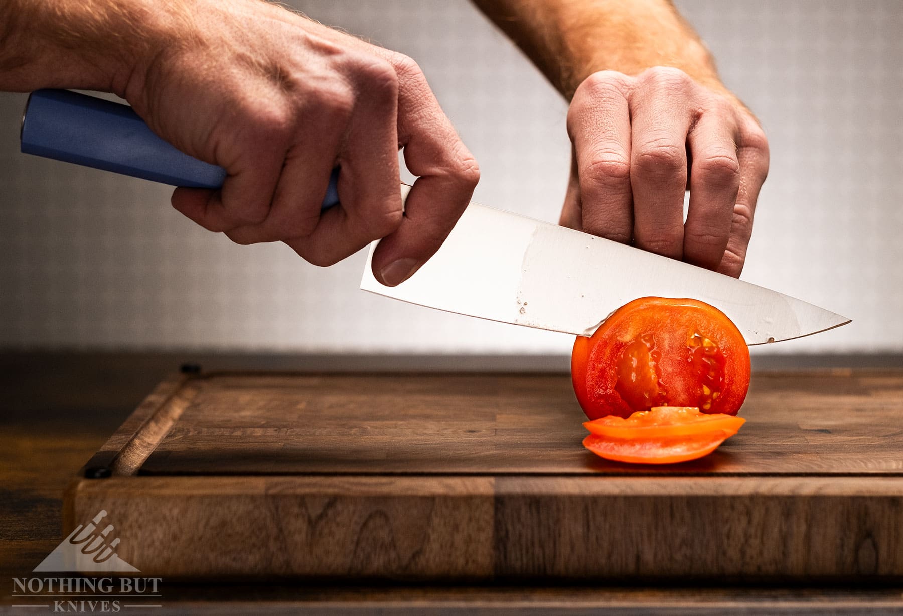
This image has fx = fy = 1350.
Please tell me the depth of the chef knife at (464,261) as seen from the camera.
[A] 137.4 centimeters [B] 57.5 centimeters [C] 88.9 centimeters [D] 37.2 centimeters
[B] 57.5 centimeters
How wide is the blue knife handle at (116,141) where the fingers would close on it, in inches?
0.9 inches
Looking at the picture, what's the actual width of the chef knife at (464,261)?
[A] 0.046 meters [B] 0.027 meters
[A] 0.046 meters
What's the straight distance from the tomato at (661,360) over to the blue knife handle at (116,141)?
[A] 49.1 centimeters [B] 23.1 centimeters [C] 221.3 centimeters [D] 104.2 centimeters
[B] 23.1 centimeters
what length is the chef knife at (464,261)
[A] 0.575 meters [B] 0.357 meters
[B] 0.357 meters
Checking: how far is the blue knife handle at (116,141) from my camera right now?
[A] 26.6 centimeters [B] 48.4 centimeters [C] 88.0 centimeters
[B] 48.4 centimeters
